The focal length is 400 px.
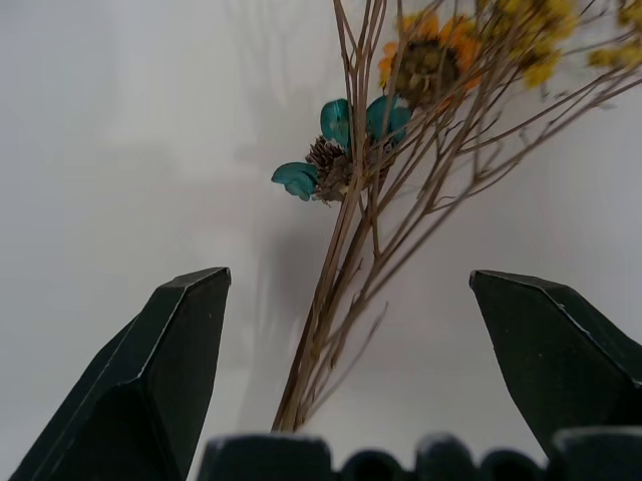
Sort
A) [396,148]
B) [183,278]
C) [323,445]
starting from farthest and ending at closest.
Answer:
[396,148], [183,278], [323,445]

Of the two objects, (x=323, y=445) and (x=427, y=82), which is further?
(x=427, y=82)

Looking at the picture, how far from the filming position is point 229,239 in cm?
14.9

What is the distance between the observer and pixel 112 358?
6.2 cm

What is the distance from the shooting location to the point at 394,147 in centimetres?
13.2

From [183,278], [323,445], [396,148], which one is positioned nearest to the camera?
[323,445]

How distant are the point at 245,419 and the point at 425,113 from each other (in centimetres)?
12.5

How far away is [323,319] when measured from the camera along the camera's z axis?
144 millimetres

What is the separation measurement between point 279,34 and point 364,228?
0.299ft

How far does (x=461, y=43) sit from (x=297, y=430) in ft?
0.48

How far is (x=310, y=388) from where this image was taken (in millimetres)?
144

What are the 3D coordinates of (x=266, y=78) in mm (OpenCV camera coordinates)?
(-20, -65, 161)

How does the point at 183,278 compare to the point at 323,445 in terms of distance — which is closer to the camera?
the point at 323,445

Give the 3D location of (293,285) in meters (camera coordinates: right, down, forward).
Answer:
(-0.008, 0.017, 0.148)

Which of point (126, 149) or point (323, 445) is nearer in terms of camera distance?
point (323, 445)

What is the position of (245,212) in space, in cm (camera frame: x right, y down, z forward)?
(-2.7, -1.0, 15.1)

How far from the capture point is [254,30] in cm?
16.4

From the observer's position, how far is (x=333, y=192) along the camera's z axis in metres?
0.14

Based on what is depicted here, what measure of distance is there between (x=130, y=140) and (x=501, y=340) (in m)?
0.14

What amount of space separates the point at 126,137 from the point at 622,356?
0.16 meters

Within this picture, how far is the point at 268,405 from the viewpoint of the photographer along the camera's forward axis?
5.58 inches

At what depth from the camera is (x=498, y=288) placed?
0.303ft
